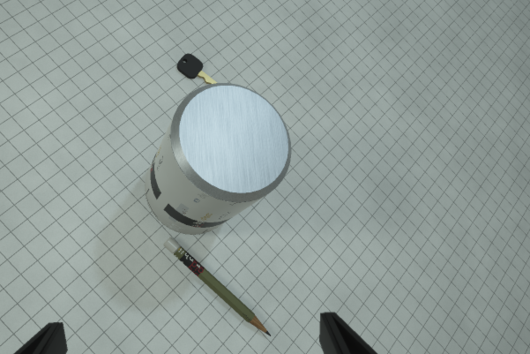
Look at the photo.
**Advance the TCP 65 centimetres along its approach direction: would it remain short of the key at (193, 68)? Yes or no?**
No

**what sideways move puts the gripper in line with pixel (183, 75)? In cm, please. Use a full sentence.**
The lateral offset of pixel (183, 75) from the gripper fingertips is 2.0 centimetres to the left.

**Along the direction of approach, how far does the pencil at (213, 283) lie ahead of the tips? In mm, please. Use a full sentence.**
Only counting the approach direction, the pencil at (213, 283) is forward of the fingertip plane by 177 millimetres.

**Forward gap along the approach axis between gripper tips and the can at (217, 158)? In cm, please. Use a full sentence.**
The gripper's remaining advance to be level with the can at (217, 158) is 12.3 centimetres.

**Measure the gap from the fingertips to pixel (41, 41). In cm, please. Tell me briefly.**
Straight-line range from the fingertips to pixel (41, 41): 30.1 centimetres.

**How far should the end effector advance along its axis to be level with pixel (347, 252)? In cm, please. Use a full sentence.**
The fingertips would come level with pixel (347, 252) after a forward move of 23.1 centimetres.

